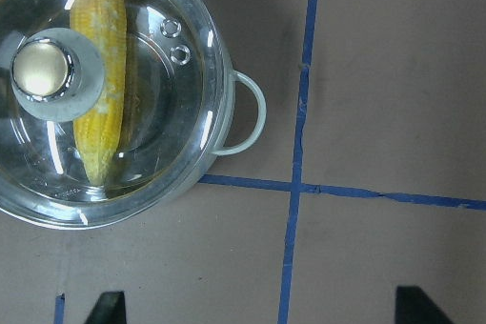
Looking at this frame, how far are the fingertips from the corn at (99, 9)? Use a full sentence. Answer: Distance from the claw tips to the corn at (99, 9) is estimated at 322 mm.
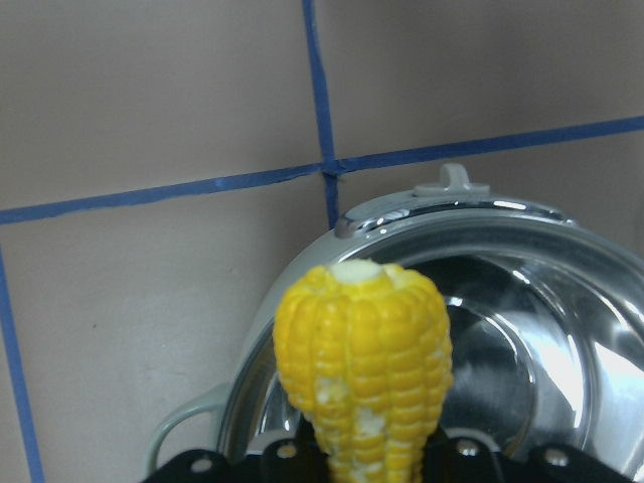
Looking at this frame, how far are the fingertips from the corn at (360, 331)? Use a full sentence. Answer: Distance from the claw tips to the corn at (360, 331) is estimated at 60 mm.
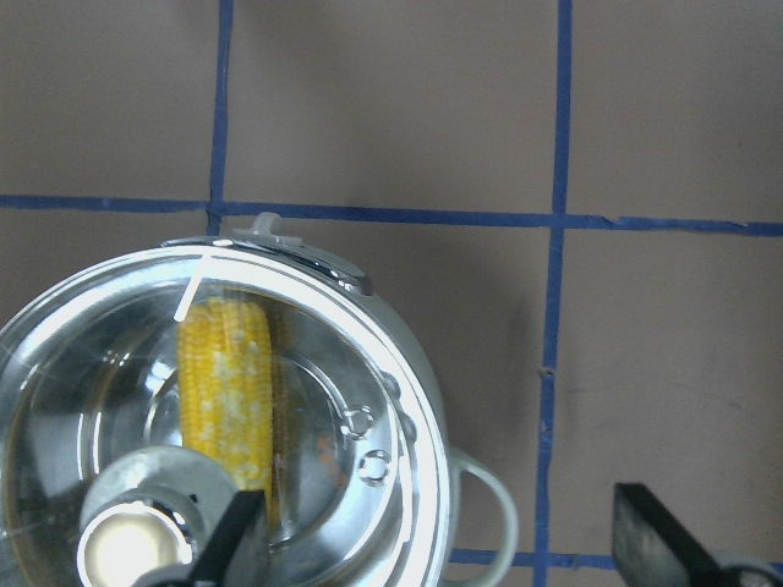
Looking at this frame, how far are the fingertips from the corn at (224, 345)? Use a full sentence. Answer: Distance from the claw tips to the corn at (224, 345) is estimated at 183 mm.
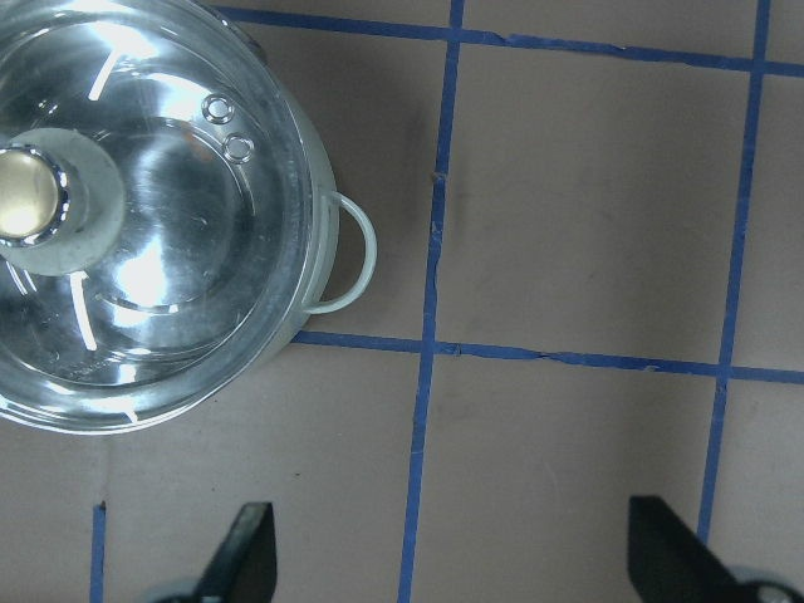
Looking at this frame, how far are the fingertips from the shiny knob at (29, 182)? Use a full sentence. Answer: Distance from the claw tips to the shiny knob at (29, 182) is estimated at 226 mm.
